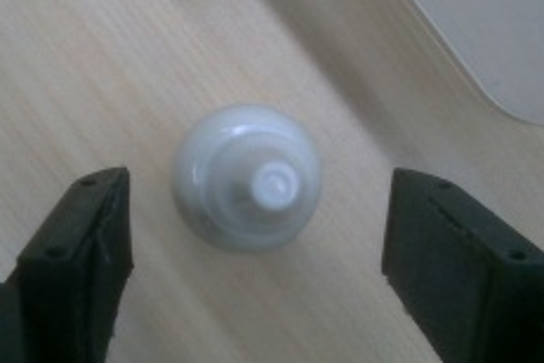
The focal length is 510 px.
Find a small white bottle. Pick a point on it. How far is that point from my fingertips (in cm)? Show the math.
Where the fingertips would meet: pixel (251, 199), depth ≈ 11.2 cm
Small white bottle: pixel (231, 182), depth ≈ 14.3 cm
Forward = object depth − fingertip depth = 14.3 − 11.2 = 3.1 cm
Right of the fingertips ≈ -0.3 cm
Down from the fingertips ≈ -0.3 cm
Straight-line distance = √(forward² + right² + down²) = √(3.1² + (-0.3)² + (-0.3)²) = 3.1 cm
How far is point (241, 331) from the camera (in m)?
0.155
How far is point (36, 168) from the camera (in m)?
0.152
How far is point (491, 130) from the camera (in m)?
0.158
